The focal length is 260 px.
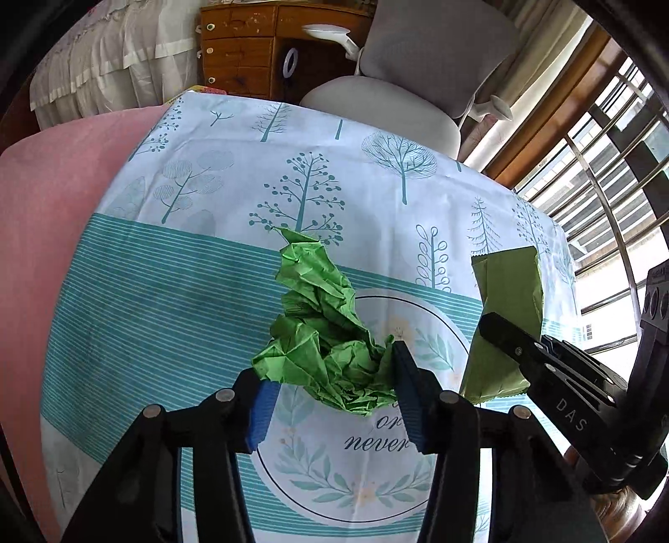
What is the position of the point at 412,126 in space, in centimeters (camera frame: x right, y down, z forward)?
(22.7, -45.0, 61.8)

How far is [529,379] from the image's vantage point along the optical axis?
92 millimetres

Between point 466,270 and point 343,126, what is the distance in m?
0.219

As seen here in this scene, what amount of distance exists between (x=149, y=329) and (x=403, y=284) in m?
0.210

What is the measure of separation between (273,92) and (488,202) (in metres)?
1.082

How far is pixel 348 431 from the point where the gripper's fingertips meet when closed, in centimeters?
8.0

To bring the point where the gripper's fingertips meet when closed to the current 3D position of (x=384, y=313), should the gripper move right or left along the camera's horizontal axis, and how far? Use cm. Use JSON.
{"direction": "right", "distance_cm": 4.0}

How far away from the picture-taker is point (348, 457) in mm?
155

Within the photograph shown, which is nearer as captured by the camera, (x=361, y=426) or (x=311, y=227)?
(x=361, y=426)

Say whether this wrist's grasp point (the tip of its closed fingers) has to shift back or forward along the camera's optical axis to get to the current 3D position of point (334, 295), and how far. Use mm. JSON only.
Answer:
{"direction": "back", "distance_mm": 28}

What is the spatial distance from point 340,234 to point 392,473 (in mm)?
202

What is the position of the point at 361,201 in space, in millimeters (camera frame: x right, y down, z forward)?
(26, -77, 235)

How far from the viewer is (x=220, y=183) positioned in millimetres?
214

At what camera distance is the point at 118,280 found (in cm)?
16.4

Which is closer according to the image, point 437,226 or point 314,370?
point 314,370

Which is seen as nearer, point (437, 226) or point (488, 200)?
point (437, 226)

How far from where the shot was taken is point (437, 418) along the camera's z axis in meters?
0.067

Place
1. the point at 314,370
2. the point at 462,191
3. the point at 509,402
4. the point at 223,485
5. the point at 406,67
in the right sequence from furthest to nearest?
the point at 406,67, the point at 462,191, the point at 509,402, the point at 314,370, the point at 223,485

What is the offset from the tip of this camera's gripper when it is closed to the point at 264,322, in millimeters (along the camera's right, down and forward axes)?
(-49, -6, 49)

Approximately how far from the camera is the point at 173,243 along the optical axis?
0.185 meters

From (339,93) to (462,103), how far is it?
41.3 cm

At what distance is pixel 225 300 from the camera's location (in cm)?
18.0

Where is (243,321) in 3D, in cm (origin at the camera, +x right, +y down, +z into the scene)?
(-6.5, 2.8, 17.7)

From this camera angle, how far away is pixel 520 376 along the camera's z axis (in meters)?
0.122

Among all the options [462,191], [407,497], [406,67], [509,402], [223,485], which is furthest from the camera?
[406,67]

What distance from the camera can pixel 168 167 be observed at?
21.0 cm

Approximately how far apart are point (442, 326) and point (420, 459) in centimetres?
11.5
